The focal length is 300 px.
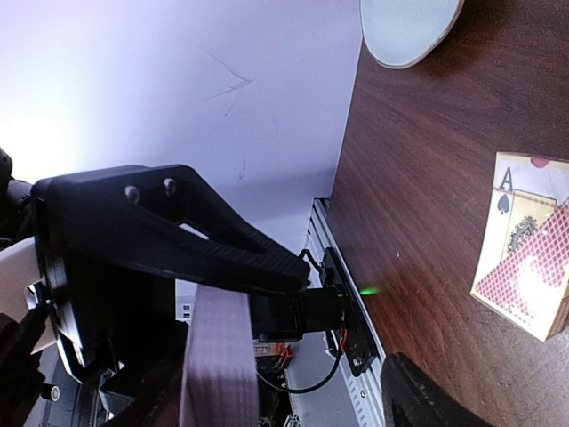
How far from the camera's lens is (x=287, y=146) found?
0.490m

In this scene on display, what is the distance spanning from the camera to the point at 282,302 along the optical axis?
1.180ft

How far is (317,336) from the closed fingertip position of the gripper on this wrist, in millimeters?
472

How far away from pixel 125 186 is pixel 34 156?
53.6 centimetres

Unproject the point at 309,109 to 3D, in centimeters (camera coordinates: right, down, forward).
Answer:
(3.3, -15.9, 45.4)

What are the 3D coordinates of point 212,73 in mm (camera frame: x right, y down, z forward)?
(-114, -204, 405)

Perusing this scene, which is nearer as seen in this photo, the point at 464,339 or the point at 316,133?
the point at 464,339

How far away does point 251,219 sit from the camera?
571mm

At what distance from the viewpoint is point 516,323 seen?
0.127 metres

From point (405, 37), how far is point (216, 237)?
250 millimetres

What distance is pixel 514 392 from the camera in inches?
5.21

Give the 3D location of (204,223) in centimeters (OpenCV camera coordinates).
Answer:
(-3.5, 0.5, 12.1)

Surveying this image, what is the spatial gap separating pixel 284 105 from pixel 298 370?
1.930ft

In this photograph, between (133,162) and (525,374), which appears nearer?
(525,374)

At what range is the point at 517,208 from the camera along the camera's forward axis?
0.132m

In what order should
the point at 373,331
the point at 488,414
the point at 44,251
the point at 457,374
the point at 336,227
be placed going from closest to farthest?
the point at 44,251 → the point at 488,414 → the point at 457,374 → the point at 373,331 → the point at 336,227

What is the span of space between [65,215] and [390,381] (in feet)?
0.381

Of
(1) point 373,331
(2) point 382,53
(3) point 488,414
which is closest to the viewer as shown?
(3) point 488,414

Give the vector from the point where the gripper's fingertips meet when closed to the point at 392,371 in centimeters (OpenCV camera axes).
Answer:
(3.0, -0.5, -1.2)

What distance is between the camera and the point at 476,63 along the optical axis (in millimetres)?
174

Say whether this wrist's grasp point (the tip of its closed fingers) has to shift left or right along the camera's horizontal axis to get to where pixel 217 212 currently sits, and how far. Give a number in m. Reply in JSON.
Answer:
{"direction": "left", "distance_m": 0.030}

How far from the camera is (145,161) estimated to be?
1.546 feet

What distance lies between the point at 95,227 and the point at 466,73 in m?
0.248

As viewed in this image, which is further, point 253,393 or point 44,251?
point 44,251

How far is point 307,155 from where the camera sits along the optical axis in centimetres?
50.3

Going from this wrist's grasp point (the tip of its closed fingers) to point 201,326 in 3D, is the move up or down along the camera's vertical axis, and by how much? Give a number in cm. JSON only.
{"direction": "up", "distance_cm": 2.3}

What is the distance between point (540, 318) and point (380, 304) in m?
0.220
